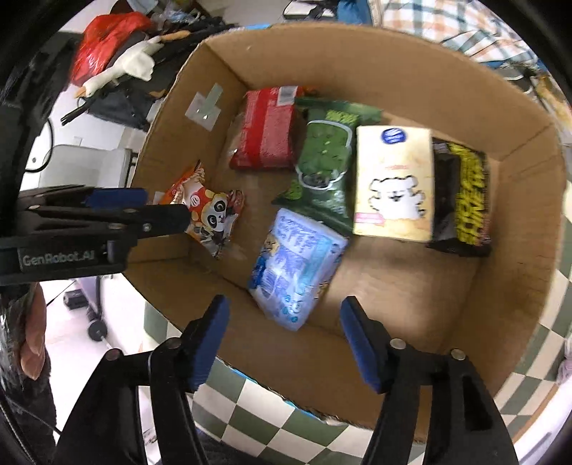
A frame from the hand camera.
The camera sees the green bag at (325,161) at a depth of 0.16 m.
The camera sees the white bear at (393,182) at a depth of 0.14 m.
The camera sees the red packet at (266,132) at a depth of 0.19 m.
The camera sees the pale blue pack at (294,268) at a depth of 0.18 m.
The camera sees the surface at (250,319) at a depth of 0.19 m.
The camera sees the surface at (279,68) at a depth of 0.17 m.
